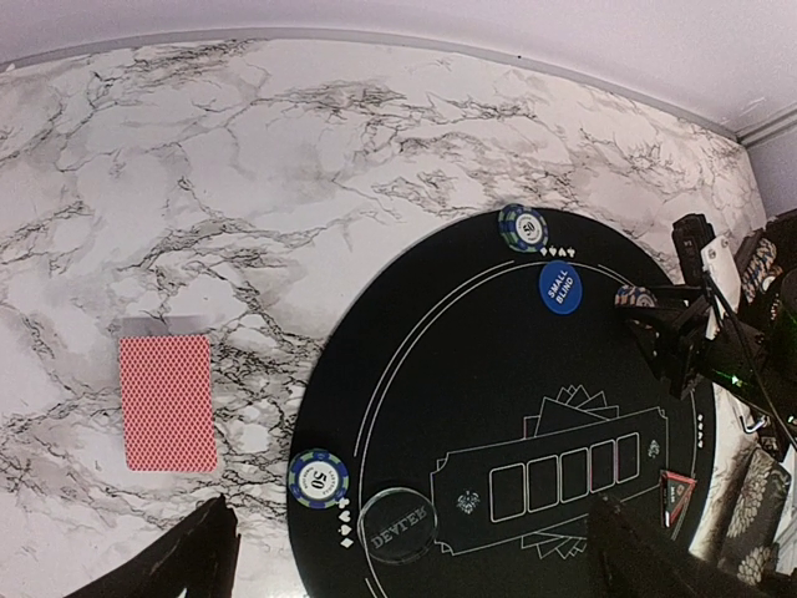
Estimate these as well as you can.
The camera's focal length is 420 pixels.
Q1. which way to nudge the arm for the pink card at (x=165, y=370), left or right
Answer in JSON.
A1. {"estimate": "left"}

Q2. Estimate how far from the lens the pink card at (x=165, y=370) is. Report lengths in centimetres. Answer in JSON.
A2. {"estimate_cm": 24.0}

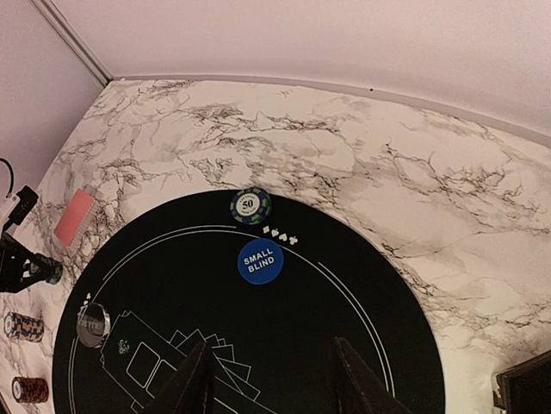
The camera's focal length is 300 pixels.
Q3. Estimate how far from the lens the blue small-blind disc at (x=261, y=256) is. Report lengths in centimetres. Answer in JSON.
A3. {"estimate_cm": 29.9}

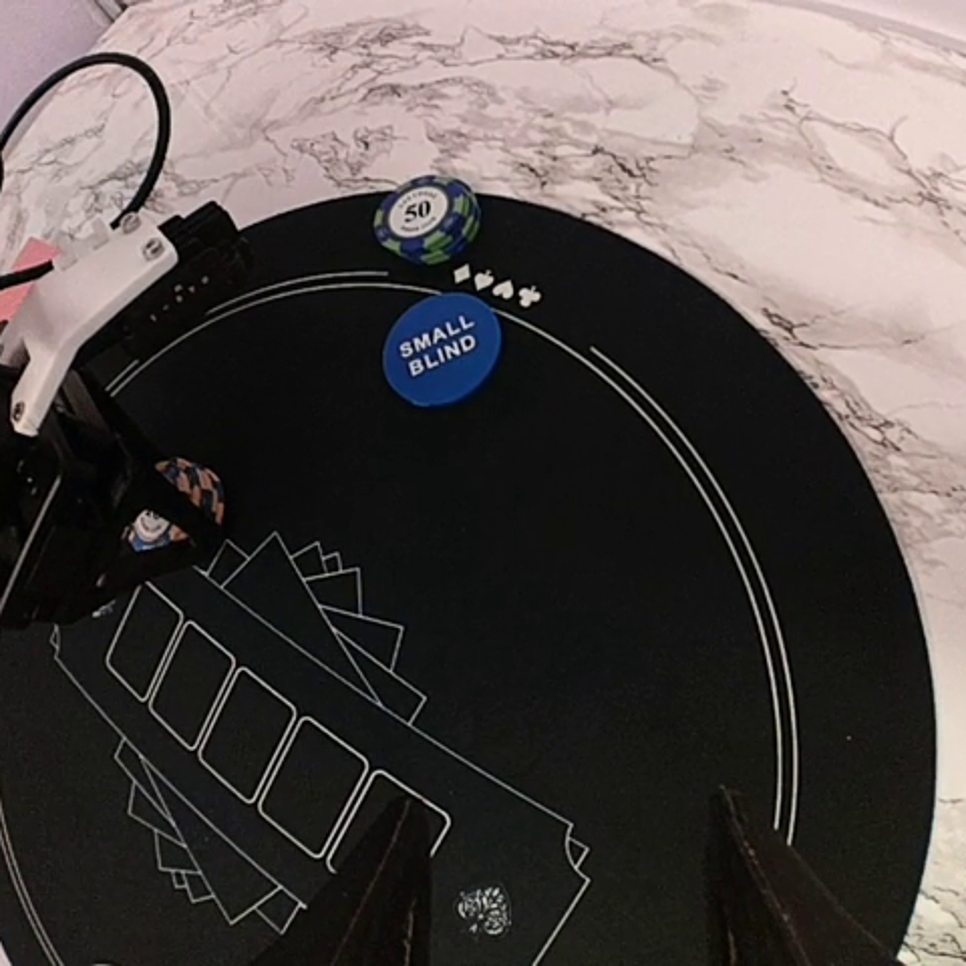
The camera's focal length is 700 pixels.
Q4. Estimate how far from the lens the blue small-blind disc at (x=445, y=343) is. Report lengths in centimetres. Answer in JSON.
A4. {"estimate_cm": 26.2}

